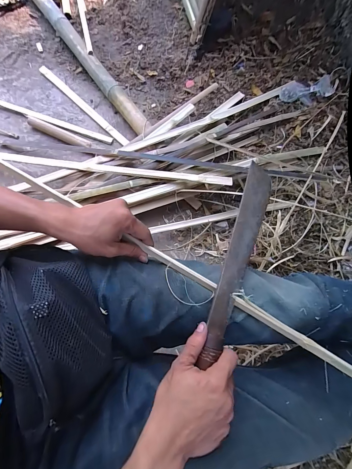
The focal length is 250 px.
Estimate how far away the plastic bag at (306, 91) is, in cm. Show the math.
Opposite edges: (279, 97), (335, 87)
True size ≈ 19.0 cm
Size in the image = √((335 − 279)² + (97 − 87)²) = 57 px
Depth = focal length × true size ÷ size in the image = 250 × 19.0 ÷ 57 = 83.3 cm
